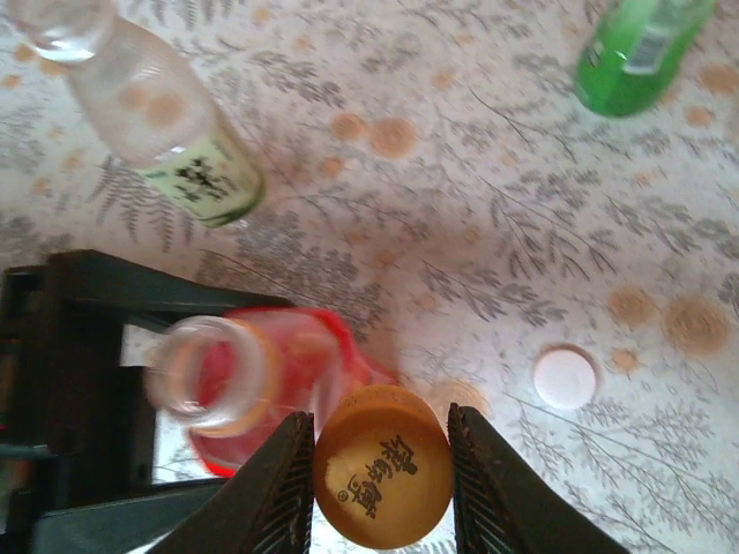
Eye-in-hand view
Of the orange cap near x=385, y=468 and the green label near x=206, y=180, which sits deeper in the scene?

That's the green label.

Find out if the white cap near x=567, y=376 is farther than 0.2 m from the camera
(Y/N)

Y

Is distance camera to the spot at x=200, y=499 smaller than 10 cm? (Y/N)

N

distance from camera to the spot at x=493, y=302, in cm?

32.1 cm from the camera.

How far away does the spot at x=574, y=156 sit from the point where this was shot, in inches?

The depth is 13.6 in.

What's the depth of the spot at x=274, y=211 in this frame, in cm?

The depth is 36.7 cm.

